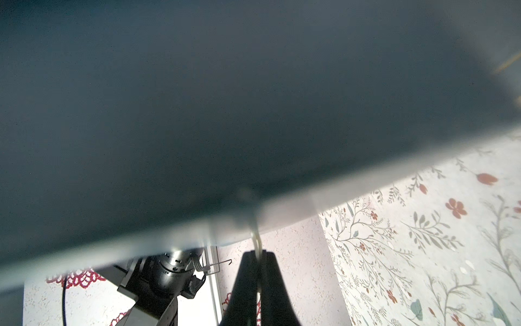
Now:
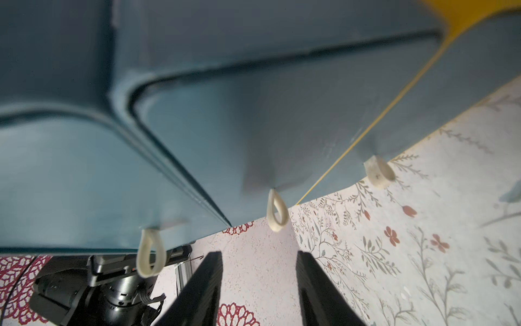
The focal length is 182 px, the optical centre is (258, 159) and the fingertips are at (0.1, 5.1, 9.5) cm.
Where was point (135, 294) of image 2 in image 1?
[188, 261]
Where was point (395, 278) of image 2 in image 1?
[454, 252]
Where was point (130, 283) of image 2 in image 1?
[183, 251]
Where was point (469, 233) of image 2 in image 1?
out of view
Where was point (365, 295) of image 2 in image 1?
[409, 273]
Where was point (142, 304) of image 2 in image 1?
[193, 271]
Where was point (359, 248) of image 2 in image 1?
[407, 225]
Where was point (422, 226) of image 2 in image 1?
[503, 193]
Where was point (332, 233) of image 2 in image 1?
[371, 212]
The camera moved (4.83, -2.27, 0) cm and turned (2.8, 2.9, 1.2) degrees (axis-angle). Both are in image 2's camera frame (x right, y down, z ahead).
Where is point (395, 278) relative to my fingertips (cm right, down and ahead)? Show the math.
Same point in image 1: (454, 252)
Lens distortion: small
Without the rotation = (454, 252) rotated by (-2.8, -2.9, -1.2) degrees = (442, 254)
Shift in x = 442 - 395 = 47 px
Pixels from centre = 442 - 258 = 184 px
Depth = (focal length · move right - pixels from centre · move ahead) / shift = (182 · 4.83 - 184 · 0) / 47 = (879.06 - 0) / 47 = 879.06 / 47 = 18.7 cm
Right of the camera ≈ 14.1 cm
Down from the camera ≈ 11.4 cm
Offset = (right, down, depth) - fingertips = (14.1, 11.4, 18.7) - (0.1, 5.1, 9.5) = (14.0, 6.3, 9.2) cm
Between the fingers? no
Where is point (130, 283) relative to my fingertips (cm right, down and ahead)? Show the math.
Same point in image 1: (183, 251)
Lens distortion: small
Without the rotation = (183, 251) rotated by (-2.8, -2.9, -1.2) degrees = (172, 266)
Shift in x = 172 - 130 = 42 px
Pixels from centre = 172 - 258 = -86 px
Depth = (focal length · move right - pixels from centre · move ahead) / shift = (182 · 4.83 - (-86) · 0) / 42 = (879.06 - 0) / 42 = 879.06 / 42 = 20.9 cm
Right of the camera ≈ -14.7 cm
Down from the camera ≈ 13.3 cm
Offset = (right, down, depth) - fingertips = (-14.7, 13.3, 20.9) - (0.1, 5.1, 9.5) = (-14.8, 8.2, 11.4) cm
Between the fingers? no
